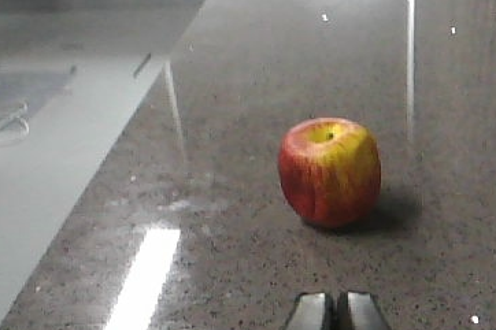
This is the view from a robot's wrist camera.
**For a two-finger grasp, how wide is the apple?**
about 6.8 centimeters

